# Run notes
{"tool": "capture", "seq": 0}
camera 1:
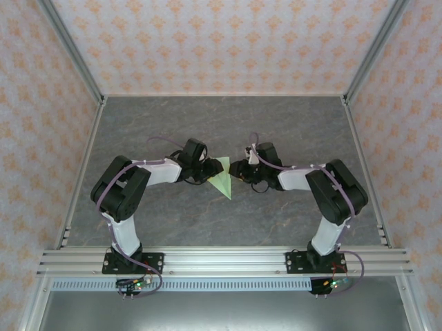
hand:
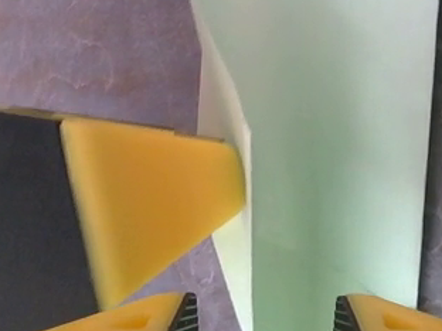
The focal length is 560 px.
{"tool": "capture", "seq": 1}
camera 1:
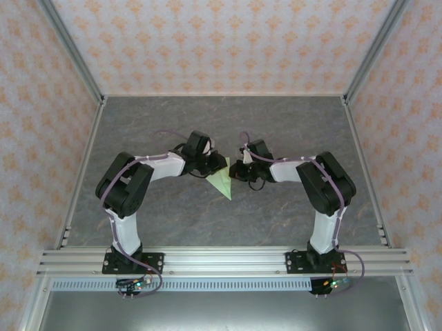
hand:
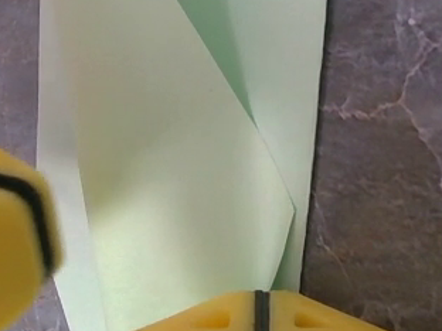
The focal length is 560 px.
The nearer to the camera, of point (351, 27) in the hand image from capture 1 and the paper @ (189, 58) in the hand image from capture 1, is point (351, 27) in the hand image from capture 1.
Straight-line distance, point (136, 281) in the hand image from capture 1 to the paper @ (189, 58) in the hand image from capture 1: 48 millimetres.
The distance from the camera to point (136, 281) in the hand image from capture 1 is 119 millimetres.
